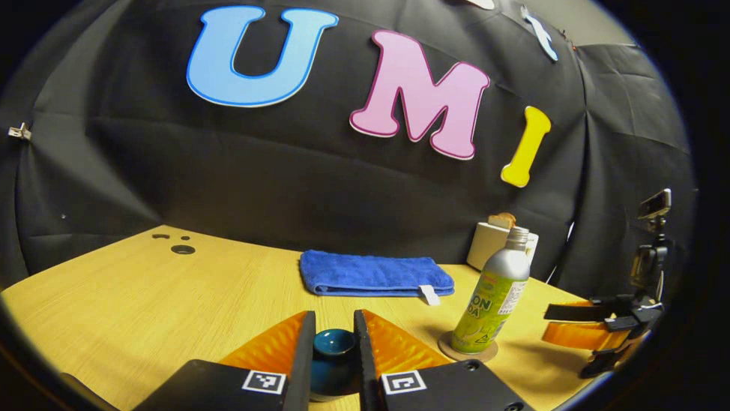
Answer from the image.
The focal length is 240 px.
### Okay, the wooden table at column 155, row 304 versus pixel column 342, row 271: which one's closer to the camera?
The wooden table at column 155, row 304, I think.

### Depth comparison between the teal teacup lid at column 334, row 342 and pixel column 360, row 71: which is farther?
Pixel column 360, row 71, it's more distant.

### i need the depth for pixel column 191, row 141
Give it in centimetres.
Somewhere near 41.1 centimetres.

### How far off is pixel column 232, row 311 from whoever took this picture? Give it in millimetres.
Its depth is about 258 millimetres.

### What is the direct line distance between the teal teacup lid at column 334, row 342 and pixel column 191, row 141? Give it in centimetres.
~53.4 centimetres

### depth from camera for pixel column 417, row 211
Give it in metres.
Its depth is about 0.607 metres.

